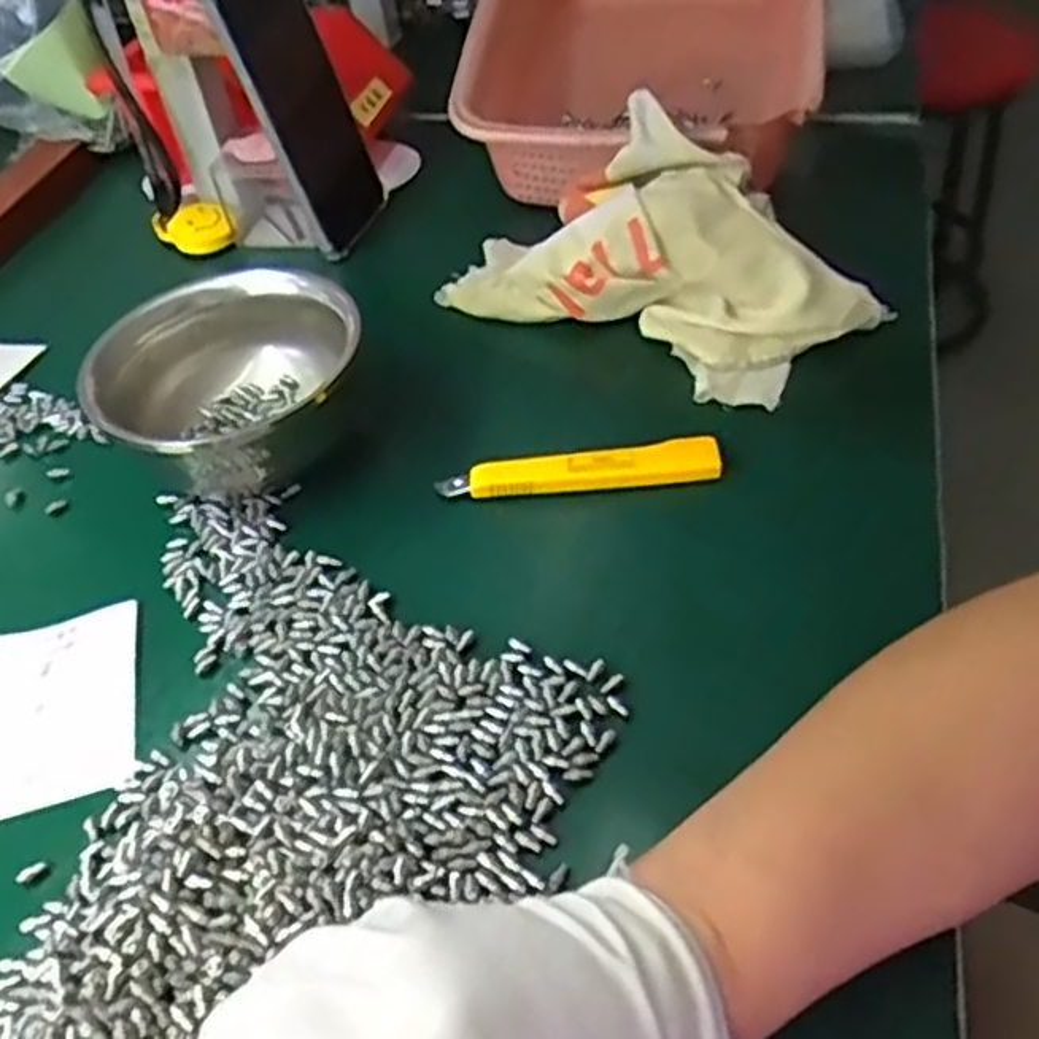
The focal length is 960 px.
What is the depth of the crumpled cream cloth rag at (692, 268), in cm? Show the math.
Opposite edges: (635, 90), (876, 328)
Physical size ≈ 17.7 cm
Size in the image = sqrt((876 - 635)^2 + (328 - 90)^2) = 339 px
Depth = focal length * physical size / size in the image = 960 * 17.7 / 339 = 50.1 cm
